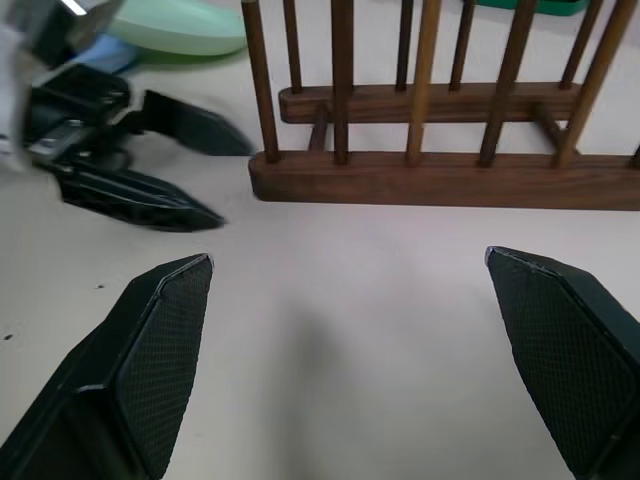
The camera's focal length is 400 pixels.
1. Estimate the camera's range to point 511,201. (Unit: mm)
The distance between the lens and point 511,201 is 198 mm.
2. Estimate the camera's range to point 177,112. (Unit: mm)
The distance between the lens and point 177,112 is 251 mm.
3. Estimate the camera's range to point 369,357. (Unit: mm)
The distance between the lens and point 369,357 is 142 mm.
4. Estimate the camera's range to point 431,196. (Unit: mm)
The distance between the lens and point 431,196 is 200 mm.
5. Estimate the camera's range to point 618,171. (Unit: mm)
The distance between the lens and point 618,171 is 190 mm.
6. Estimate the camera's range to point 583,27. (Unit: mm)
The distance between the lens and point 583,27 is 233 mm.
